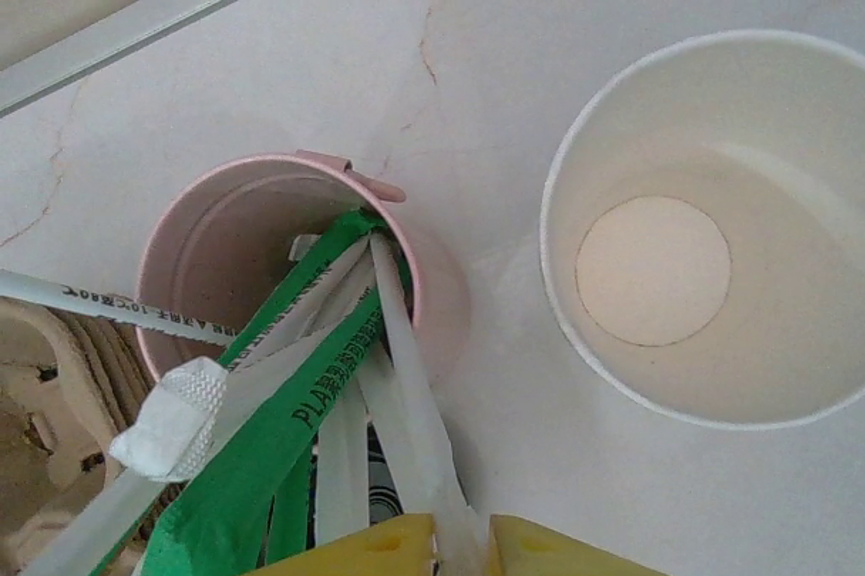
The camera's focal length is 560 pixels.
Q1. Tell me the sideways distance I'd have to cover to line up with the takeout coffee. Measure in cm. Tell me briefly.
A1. Probably 10.3 cm right.

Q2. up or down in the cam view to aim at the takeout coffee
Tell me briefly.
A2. Shift up.

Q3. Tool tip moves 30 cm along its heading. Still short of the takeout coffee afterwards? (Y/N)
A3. N

